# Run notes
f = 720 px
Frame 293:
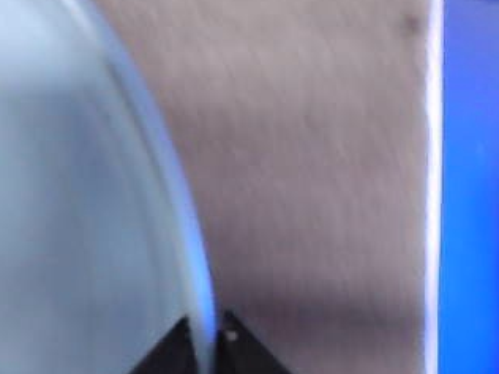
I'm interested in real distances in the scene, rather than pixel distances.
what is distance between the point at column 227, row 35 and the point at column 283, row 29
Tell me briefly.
It comes to 0.023 m.
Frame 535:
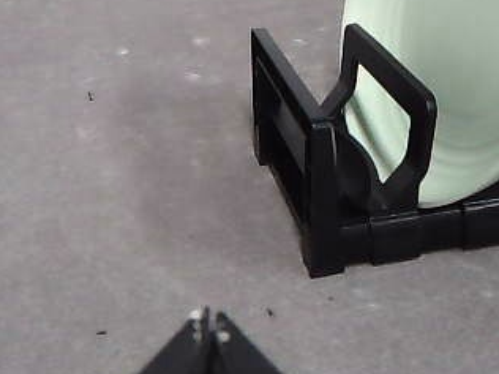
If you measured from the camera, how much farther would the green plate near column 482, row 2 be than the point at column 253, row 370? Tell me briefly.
Roughly 0.239 m.
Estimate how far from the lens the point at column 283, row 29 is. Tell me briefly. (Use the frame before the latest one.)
It's about 0.284 m away.
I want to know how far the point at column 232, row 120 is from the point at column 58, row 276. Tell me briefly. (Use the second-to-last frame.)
It's about 0.144 m.
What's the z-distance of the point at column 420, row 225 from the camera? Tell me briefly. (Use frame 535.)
Its depth is about 0.330 m.
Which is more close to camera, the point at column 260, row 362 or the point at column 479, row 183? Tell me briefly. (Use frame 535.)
The nearer one is the point at column 260, row 362.
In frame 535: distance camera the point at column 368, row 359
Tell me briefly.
The depth is 0.285 m.
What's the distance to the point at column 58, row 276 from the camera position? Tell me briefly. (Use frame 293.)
Approximately 0.154 m.
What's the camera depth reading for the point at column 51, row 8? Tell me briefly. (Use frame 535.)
0.676 m from the camera.
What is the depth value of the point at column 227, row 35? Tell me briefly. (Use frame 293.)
0.291 m from the camera.
